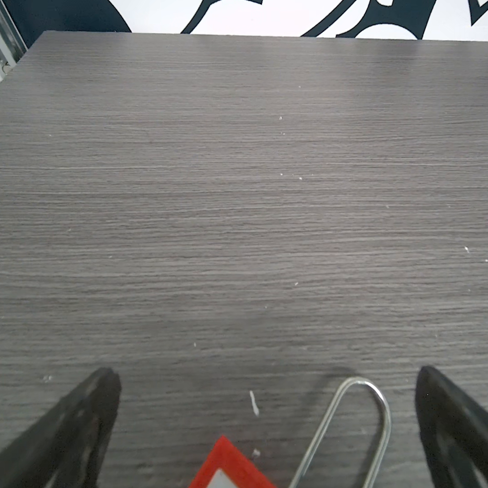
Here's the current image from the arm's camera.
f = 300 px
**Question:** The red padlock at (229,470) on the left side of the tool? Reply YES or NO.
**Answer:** YES.

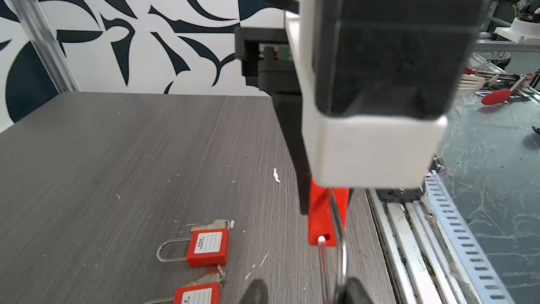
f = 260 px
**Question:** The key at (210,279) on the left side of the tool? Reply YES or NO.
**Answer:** YES.

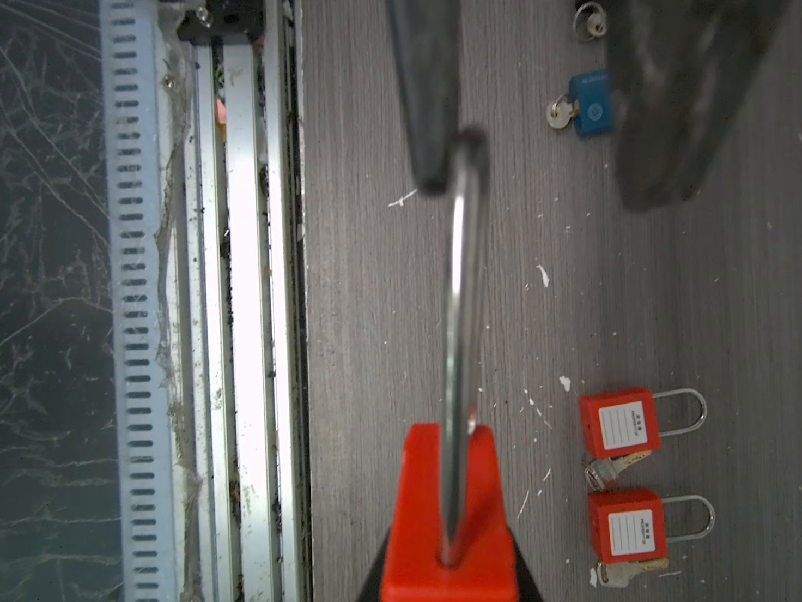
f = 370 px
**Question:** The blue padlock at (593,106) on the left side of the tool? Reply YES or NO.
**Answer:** NO.

